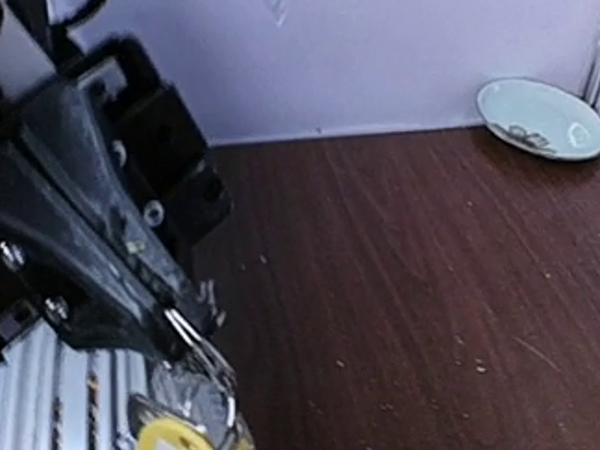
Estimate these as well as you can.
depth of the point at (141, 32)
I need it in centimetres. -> That's 71.7 centimetres.
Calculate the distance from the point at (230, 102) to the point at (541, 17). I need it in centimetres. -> approx 46.2 centimetres
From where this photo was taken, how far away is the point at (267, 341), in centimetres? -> I'd estimate 54.9 centimetres.
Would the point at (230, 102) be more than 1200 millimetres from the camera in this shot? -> no
